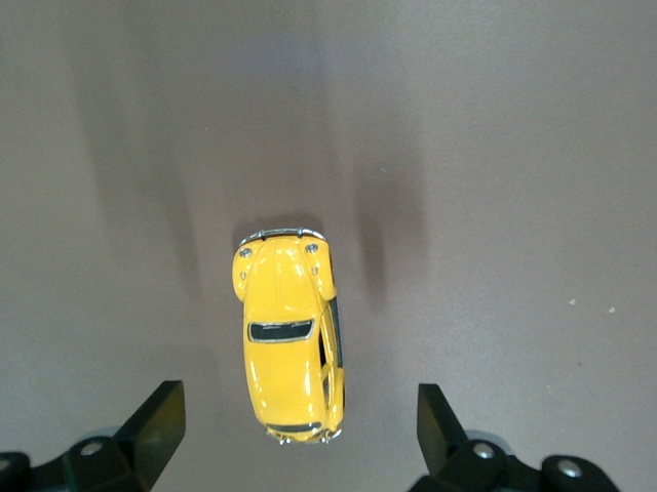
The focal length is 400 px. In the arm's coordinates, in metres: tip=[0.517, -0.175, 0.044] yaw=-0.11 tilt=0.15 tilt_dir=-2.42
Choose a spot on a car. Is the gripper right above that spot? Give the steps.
Car: pixel (286, 338)
Going straight down, the gripper lands at: (308, 377)
Error right in the picture ≈ -0.010 m
Error up in the picture ≈ 0.017 m
Picture right, in the arm's axes = (cos(yaw), sin(yaw)) = (cos(-0.11), sin(-0.11)) = (0.994, -0.110)
Picture up, in the arm's axes = (-sin(yaw), cos(yaw)) = (0.110, 0.994)
Move = error right × picture right + error up × picture up = -0.010 × (0.994, -0.110) + 0.017 × (0.110, 0.994) = (-0.008, 0.018) m
New position = tip + move = (0.517, -0.175) + (-0.008, 0.018) = (0.509, -0.157) m
Length of the move = √((-0.008)² + 0.018²) = 0.01970 m
Lined up (within 0.02 m)? 0.01970 < 0.02, so yes
